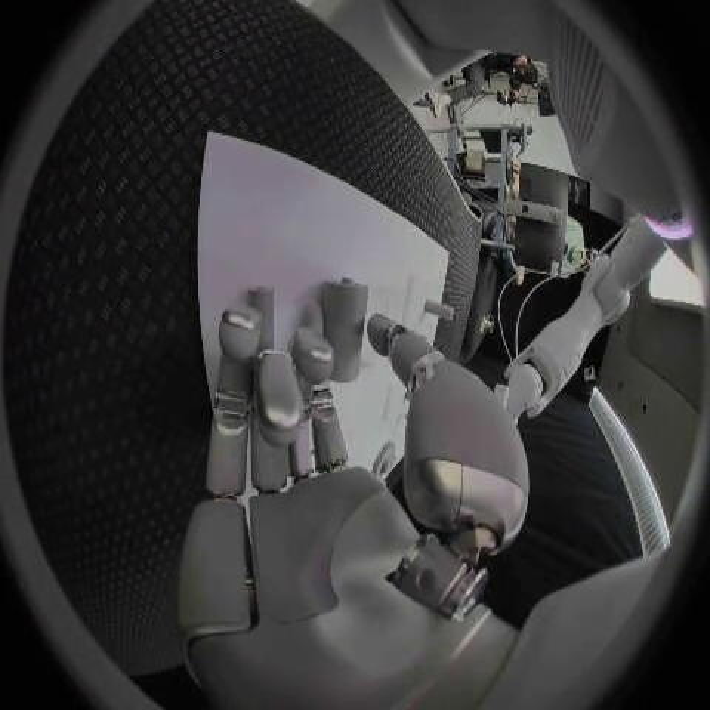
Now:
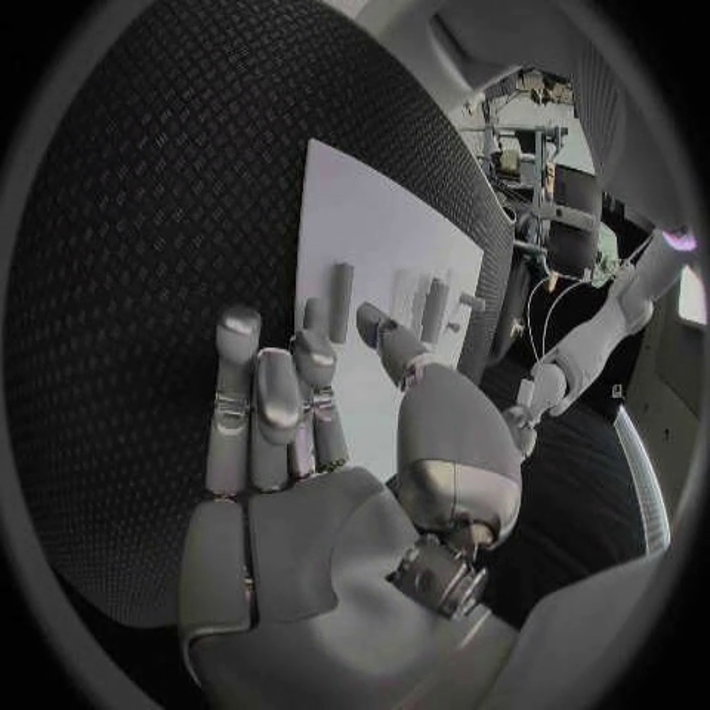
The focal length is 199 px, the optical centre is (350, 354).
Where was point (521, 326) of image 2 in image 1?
[490, 322]
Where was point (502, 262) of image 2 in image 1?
[469, 262]
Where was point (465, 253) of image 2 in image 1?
[429, 256]
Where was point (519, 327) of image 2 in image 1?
[489, 323]
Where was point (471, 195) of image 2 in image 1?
[437, 197]
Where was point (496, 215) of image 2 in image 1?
[462, 215]
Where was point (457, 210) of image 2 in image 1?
[422, 212]
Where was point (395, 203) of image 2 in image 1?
[342, 204]
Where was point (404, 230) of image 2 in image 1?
[355, 236]
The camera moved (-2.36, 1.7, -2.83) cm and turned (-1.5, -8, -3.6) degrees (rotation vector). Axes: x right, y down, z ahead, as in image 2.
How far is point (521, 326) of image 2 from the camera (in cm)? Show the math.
Match in image 1: (490, 322)
Lens distortion: too large to triangulate
Depth ≈ 138.7 cm
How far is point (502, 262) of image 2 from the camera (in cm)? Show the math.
Match in image 1: (469, 262)
Lens distortion: too large to triangulate
Depth ≈ 45.8 cm
